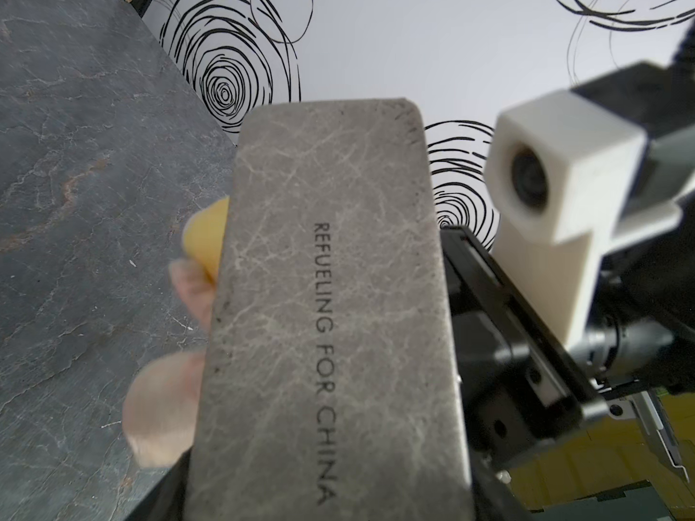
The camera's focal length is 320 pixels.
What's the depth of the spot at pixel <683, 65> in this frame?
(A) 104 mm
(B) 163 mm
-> A
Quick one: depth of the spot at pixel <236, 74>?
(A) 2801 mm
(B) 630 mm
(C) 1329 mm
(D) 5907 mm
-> B
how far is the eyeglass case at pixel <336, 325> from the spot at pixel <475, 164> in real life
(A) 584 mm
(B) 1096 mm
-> A
